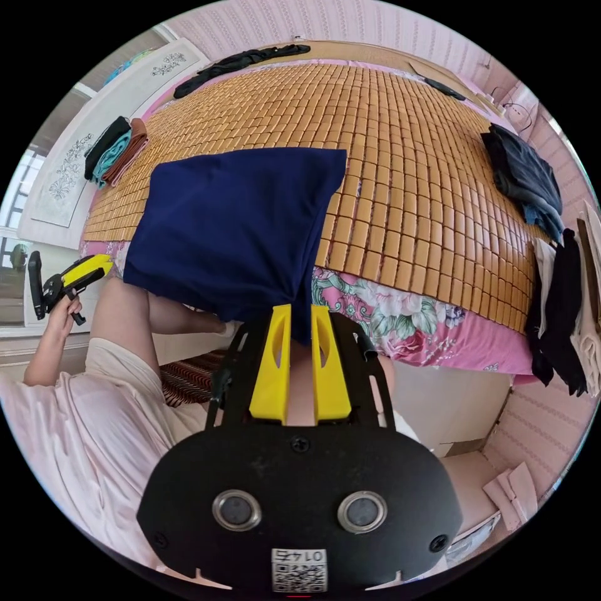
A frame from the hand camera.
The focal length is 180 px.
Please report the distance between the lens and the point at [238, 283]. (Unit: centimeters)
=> 25.9
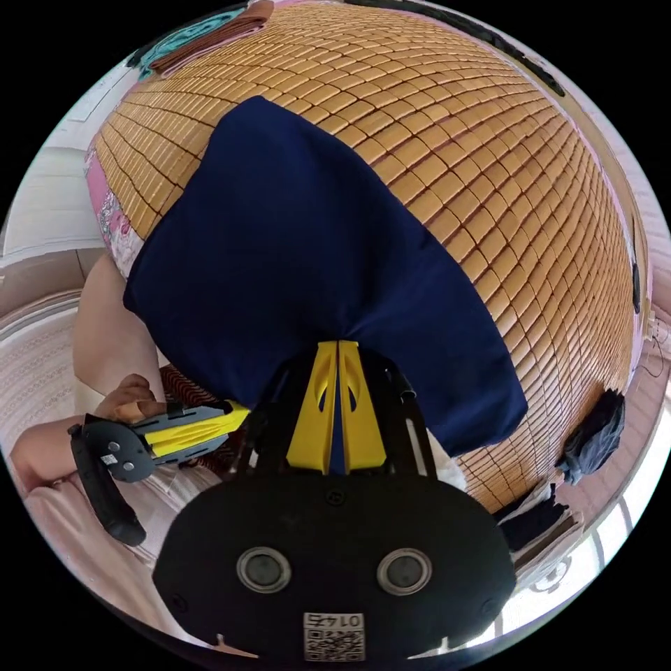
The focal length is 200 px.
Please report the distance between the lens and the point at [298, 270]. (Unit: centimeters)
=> 16.2
